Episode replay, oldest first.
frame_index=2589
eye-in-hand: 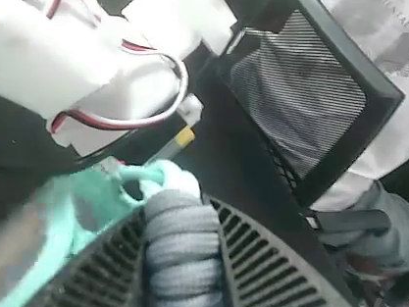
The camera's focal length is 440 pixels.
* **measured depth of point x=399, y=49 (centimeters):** 62
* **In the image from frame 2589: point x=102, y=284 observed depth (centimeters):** 10
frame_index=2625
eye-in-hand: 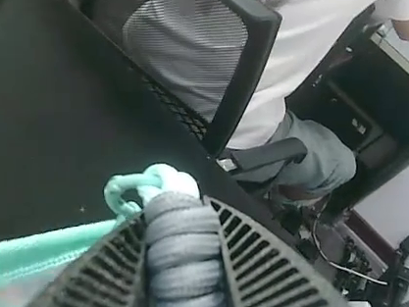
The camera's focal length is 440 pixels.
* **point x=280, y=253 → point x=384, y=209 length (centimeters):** 157
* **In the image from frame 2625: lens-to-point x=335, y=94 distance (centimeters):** 134
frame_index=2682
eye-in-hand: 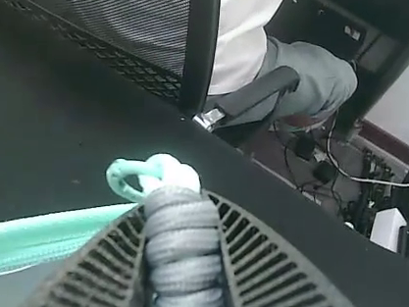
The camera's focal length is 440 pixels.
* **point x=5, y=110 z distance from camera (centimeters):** 44
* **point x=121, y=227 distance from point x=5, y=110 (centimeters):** 37
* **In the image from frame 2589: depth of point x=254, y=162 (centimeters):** 58
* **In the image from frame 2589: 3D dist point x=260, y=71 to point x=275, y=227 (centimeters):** 28
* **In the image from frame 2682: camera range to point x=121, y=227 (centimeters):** 11
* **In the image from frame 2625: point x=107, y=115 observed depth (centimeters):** 52
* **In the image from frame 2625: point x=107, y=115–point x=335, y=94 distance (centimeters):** 97
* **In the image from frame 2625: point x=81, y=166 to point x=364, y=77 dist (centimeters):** 102
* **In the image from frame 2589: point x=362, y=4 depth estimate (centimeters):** 65
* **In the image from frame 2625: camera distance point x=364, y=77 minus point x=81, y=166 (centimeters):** 80
